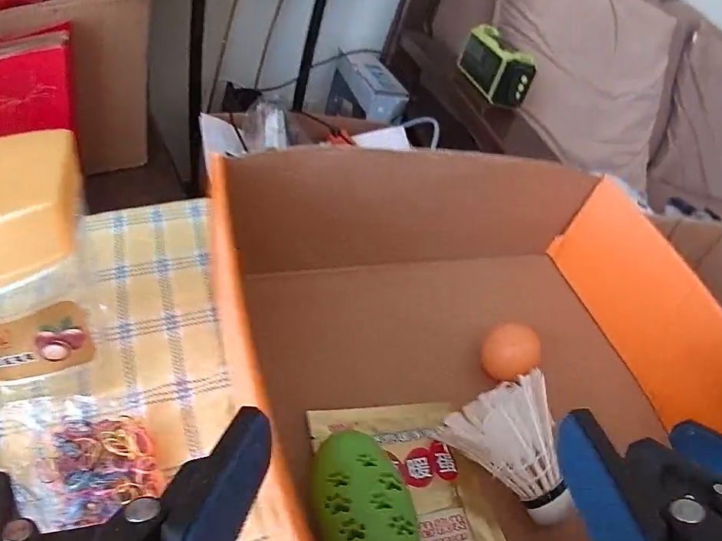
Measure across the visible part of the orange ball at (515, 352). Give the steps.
Real span ~ 3.8 cm
Edge pixels: (480, 355), (541, 350)
Apparent span = sqrt((541 - 480)**2 + (355 - 350)**2) = 61 px
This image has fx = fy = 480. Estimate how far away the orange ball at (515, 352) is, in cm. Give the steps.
Depth = focal length * real span / apparent span = 480 * 3.8 / 61 = 29.9 cm
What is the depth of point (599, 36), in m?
0.821
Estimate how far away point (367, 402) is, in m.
0.261
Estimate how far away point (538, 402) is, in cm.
23.3
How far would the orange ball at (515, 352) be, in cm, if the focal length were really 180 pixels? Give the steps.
Depth = focal length * real span / apparent span = 180 * 3.8 / 61 = 11.2 cm
